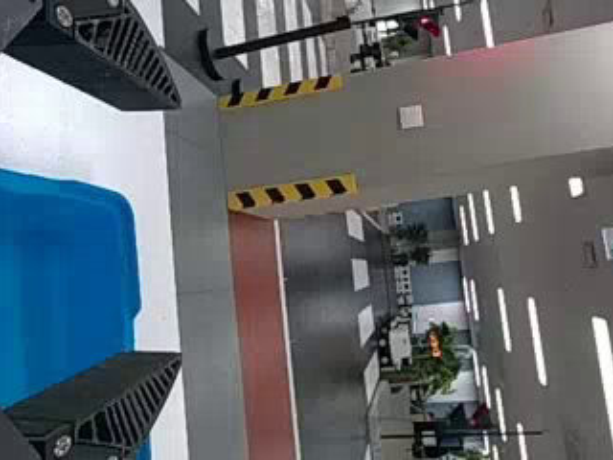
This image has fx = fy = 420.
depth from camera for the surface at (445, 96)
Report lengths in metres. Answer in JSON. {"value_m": 2.289}
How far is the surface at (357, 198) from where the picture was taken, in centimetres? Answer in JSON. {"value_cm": 266.2}
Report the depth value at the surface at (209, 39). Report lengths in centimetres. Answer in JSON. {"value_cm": 265.9}
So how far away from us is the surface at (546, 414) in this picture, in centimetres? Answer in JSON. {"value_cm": 586.4}
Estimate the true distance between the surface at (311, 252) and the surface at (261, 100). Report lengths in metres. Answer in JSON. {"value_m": 2.284}
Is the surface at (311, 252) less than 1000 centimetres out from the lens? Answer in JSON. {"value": true}
